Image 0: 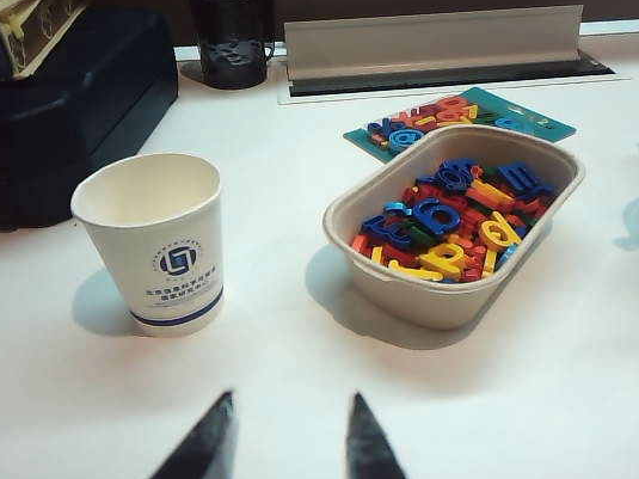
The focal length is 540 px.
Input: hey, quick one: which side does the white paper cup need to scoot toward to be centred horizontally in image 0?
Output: right
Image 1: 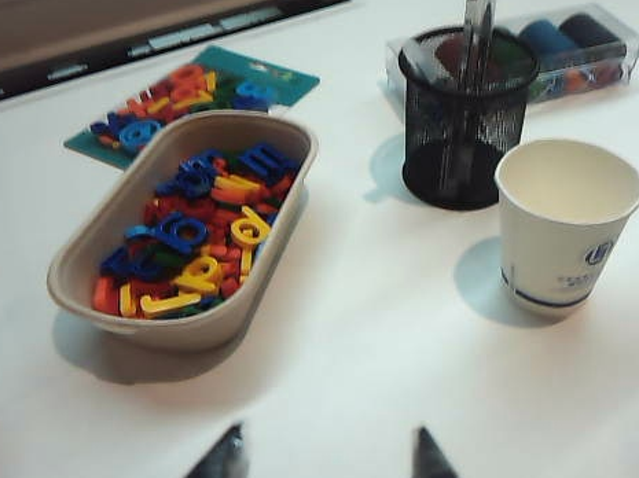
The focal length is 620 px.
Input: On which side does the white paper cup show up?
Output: right
